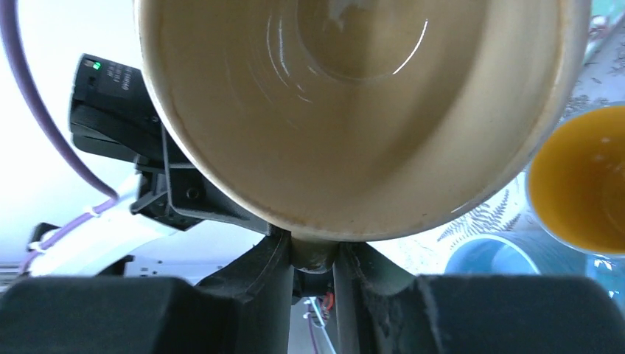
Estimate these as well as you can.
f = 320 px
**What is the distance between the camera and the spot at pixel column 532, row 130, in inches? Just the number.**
3

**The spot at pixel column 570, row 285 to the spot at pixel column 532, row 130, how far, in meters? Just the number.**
0.05

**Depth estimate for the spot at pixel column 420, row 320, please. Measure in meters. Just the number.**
0.03

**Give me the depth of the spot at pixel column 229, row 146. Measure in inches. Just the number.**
4

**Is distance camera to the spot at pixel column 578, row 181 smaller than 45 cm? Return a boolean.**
True

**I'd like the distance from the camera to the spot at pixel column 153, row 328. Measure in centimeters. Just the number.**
3

